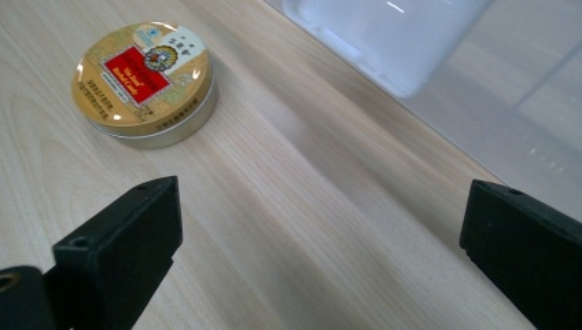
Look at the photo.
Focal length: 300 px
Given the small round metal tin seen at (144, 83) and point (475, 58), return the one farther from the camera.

point (475, 58)

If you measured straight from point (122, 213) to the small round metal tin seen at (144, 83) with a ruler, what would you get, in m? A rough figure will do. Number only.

0.10

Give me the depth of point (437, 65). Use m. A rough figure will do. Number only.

0.10

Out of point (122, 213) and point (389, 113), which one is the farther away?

point (389, 113)

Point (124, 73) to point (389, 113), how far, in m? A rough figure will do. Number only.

0.14

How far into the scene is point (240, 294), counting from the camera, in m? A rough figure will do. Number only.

0.13

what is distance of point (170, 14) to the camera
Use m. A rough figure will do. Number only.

0.21

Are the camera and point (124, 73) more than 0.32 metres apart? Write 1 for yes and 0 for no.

0

